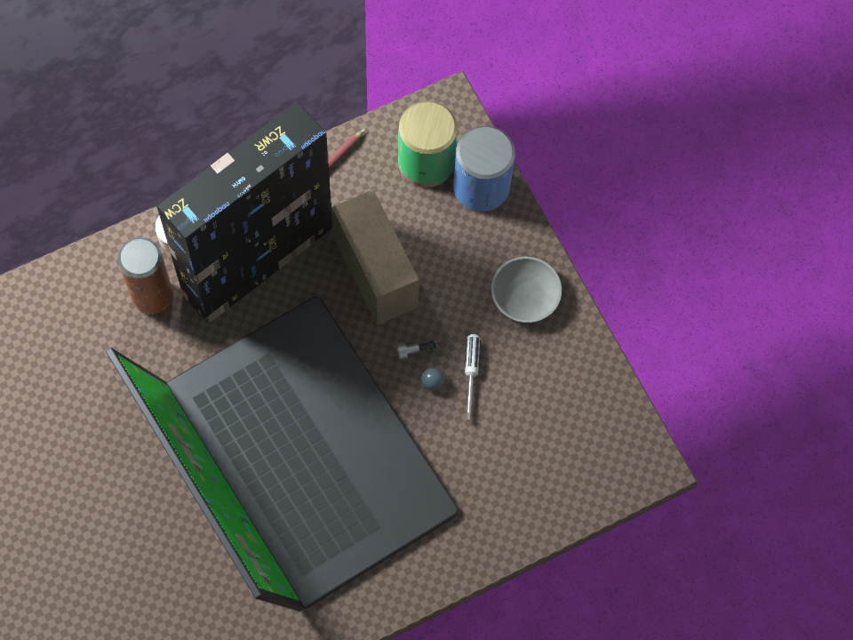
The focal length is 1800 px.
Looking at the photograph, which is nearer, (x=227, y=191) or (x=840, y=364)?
(x=227, y=191)

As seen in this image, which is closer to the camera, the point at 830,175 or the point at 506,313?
the point at 506,313

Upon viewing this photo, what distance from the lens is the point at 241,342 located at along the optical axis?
2.269 m

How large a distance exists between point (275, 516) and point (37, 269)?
0.452 meters

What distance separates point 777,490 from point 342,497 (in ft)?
3.773

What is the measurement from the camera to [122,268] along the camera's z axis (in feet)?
7.126

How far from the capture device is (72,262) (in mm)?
2314

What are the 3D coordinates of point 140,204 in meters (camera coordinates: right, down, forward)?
(-0.490, -0.197, 3.094)

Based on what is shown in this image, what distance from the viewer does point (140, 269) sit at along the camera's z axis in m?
2.169

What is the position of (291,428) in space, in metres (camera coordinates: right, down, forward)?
(-0.167, 0.134, 2.231)

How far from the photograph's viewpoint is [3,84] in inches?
100.31

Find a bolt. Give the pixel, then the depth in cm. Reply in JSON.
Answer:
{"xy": [413, 348], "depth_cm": 226.6}

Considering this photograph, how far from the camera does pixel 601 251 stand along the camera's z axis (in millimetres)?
3253

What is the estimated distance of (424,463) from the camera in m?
2.220

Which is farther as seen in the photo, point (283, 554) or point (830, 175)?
point (830, 175)

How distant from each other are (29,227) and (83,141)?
0.791 feet

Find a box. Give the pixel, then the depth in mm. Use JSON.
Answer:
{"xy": [250, 212], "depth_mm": 2098}

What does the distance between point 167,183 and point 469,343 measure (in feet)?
3.203

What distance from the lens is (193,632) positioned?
7.070ft
